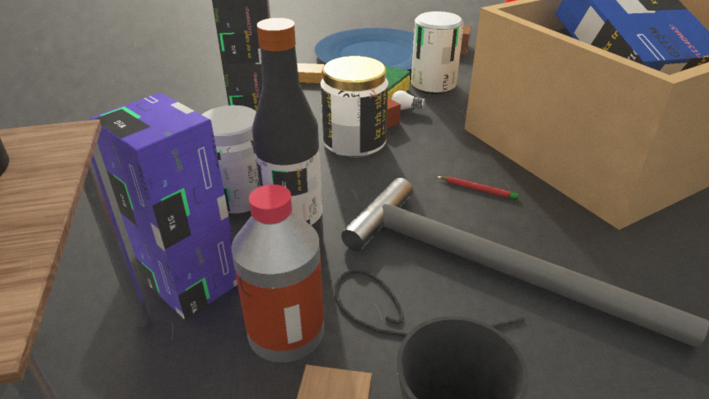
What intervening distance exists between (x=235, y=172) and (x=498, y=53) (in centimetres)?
35.2

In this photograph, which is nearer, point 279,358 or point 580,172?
point 279,358

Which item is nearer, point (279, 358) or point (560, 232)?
point (279, 358)

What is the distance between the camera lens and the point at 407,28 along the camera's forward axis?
110.6 cm

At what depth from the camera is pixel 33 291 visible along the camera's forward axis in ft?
0.814

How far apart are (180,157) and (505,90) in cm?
42.6

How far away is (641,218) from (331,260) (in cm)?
35.0

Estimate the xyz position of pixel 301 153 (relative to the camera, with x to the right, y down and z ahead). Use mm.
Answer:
(-47, -41, 474)

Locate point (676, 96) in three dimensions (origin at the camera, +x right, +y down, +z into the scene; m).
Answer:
(0.297, -0.095, 0.494)

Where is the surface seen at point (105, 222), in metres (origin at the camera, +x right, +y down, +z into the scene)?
(-0.189, 0.018, 0.404)

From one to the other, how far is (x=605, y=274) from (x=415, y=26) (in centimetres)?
47.1

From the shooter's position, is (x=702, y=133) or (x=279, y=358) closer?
(x=279, y=358)

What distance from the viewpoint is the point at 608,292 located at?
474 mm

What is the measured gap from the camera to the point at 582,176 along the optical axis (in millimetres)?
602

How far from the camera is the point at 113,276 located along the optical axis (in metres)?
0.526

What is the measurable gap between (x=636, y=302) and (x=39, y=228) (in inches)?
17.93

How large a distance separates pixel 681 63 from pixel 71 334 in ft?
2.216

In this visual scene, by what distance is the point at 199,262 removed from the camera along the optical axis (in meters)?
0.465

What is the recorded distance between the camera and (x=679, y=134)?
1.762 ft

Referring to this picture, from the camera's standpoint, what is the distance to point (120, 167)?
41.5 cm

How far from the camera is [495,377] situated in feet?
1.228
